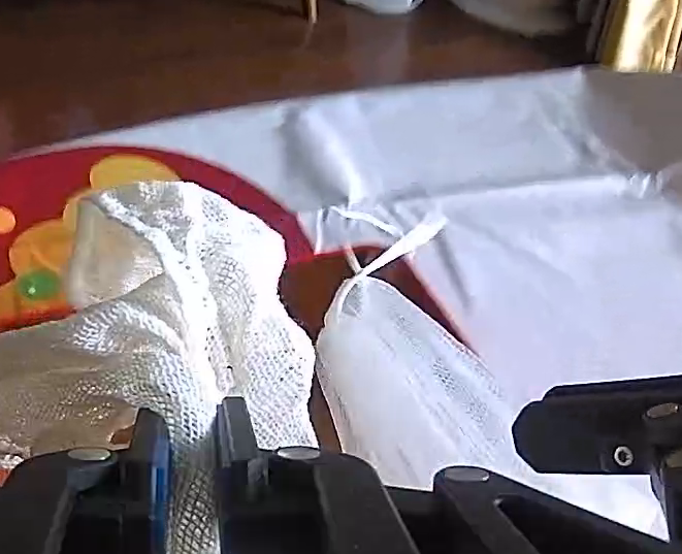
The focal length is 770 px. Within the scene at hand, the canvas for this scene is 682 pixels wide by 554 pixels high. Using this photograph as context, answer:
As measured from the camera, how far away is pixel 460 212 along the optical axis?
447 millimetres

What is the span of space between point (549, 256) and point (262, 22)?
131.5cm

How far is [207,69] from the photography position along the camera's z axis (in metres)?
1.431

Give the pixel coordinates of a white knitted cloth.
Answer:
[189,308]

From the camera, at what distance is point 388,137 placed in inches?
19.36

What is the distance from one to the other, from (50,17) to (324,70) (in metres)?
0.592

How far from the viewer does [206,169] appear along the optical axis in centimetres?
43.7

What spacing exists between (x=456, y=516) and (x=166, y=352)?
70 mm

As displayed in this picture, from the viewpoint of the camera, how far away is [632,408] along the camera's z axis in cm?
19.4

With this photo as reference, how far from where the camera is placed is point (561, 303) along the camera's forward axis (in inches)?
16.03

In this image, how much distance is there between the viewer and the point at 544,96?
56.4 centimetres

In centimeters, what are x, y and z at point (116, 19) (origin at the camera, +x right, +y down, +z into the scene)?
(-46.2, -54.5, 151.2)

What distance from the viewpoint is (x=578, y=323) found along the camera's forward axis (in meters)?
0.400

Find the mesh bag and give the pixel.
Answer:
(406, 360)

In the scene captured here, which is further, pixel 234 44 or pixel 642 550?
pixel 234 44

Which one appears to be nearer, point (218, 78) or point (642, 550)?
point (642, 550)

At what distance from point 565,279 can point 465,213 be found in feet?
0.231

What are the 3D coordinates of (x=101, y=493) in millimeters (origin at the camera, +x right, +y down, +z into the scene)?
(-30, 29, 94)
